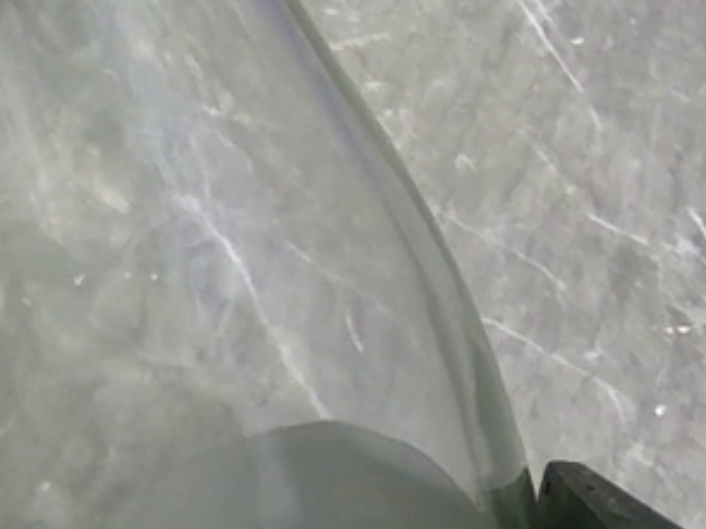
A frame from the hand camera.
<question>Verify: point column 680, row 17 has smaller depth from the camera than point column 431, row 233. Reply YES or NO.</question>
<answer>NO</answer>
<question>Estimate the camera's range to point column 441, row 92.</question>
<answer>31.9 centimeters</answer>
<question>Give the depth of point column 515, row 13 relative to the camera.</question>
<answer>33.7 centimeters</answer>
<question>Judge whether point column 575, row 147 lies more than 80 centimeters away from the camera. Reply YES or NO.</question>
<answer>NO</answer>
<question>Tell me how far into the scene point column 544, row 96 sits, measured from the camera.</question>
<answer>32.8 centimeters</answer>
